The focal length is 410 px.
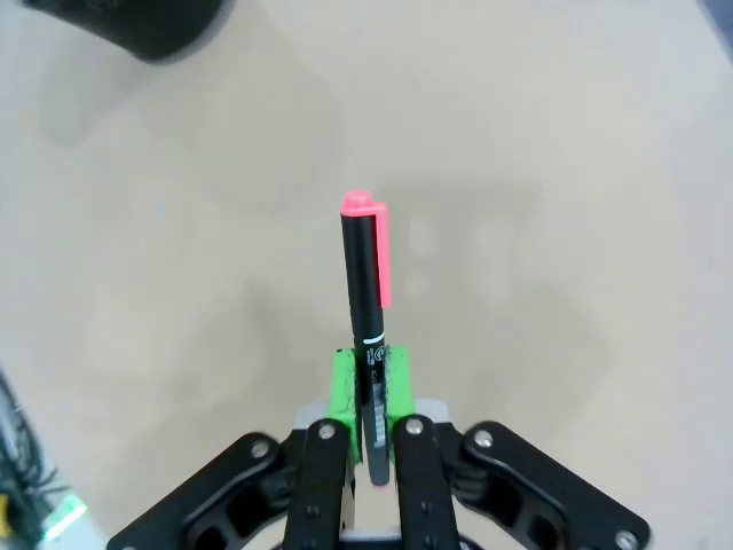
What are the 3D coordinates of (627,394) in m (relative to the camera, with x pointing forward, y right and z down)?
(0.206, 0.154, 0.066)

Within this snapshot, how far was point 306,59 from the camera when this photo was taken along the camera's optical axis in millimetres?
195

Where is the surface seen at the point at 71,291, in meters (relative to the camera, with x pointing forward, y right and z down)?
(0.231, -0.201, 0.006)

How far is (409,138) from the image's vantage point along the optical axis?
197 mm

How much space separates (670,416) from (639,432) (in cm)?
2.5

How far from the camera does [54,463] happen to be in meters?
0.26

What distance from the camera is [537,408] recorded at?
0.21m

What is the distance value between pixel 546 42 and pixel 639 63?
0.06 m

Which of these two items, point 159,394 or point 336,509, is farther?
point 159,394

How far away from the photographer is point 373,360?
0.13 meters

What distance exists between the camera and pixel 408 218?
204mm

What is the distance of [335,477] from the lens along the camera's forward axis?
8.5cm

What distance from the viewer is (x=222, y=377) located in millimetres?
228

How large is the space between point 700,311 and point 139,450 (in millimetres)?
379

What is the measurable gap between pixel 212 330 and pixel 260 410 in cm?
5.4

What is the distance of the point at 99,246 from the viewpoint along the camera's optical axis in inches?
8.83

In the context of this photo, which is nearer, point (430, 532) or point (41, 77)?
point (430, 532)

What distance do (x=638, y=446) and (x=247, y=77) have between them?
320 millimetres

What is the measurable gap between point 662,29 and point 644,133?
0.07 meters

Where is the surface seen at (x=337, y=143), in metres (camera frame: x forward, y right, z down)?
(0.201, -0.015, -0.070)

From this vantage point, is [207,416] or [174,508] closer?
[174,508]
